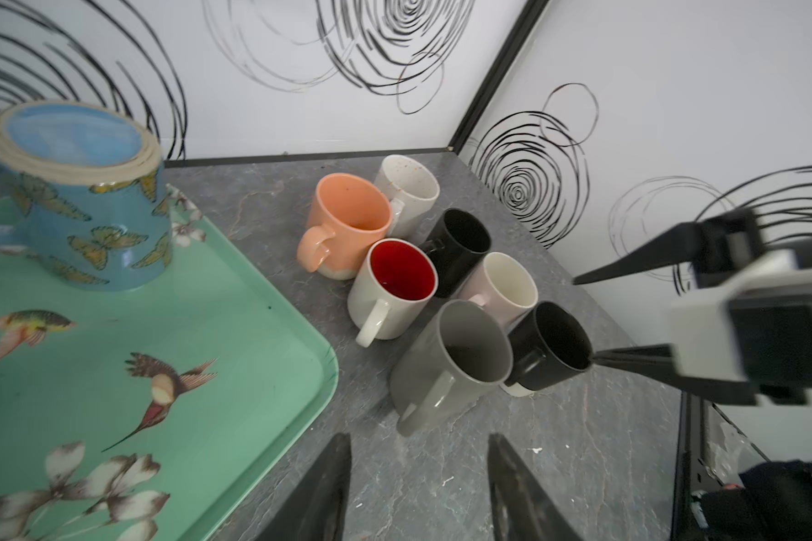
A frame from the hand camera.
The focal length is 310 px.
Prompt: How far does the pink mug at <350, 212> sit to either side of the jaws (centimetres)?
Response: 8.3cm to the left

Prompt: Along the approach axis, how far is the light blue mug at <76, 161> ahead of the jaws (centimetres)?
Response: about 14.9cm

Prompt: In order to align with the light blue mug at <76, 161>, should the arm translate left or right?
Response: left

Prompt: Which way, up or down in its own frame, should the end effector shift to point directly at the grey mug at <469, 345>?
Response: down

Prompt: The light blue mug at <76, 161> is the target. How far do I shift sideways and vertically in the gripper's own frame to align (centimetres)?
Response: 21.9cm to the left, 5.9cm up

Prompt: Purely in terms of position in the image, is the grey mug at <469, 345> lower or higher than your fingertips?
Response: higher

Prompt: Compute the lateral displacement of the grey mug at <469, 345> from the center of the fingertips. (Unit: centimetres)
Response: 5.8cm to the right

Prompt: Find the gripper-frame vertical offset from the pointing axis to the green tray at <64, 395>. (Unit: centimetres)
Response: 8.1cm down

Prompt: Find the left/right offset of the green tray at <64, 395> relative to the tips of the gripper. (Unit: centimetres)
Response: 24.7cm to the left

